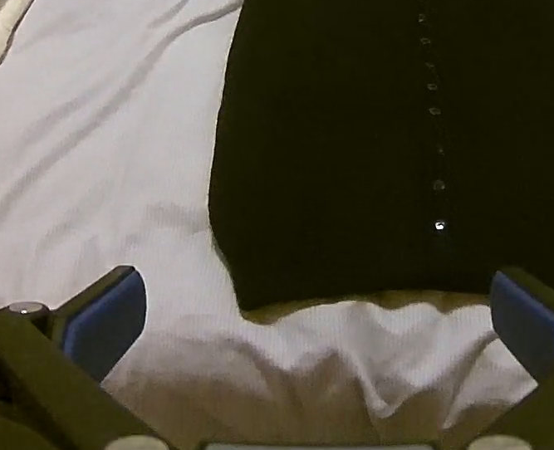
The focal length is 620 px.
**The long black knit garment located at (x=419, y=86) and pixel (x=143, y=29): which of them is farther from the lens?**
Pixel (x=143, y=29)

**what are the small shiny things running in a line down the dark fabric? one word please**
buttons

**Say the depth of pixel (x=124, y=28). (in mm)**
701 mm

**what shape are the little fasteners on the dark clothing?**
they're small and round.

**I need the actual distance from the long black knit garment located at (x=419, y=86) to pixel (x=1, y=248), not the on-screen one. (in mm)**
444 mm

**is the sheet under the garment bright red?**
no, the sheet is a plain whitish color.

